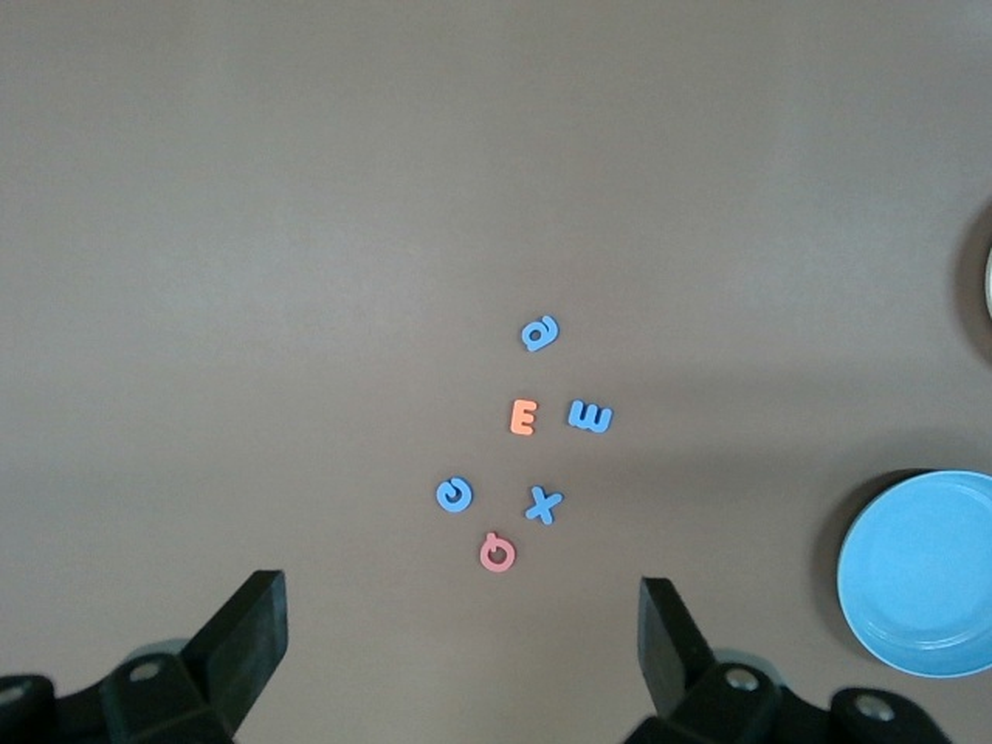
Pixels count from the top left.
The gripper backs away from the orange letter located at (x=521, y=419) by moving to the left.
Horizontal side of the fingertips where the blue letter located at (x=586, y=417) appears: right
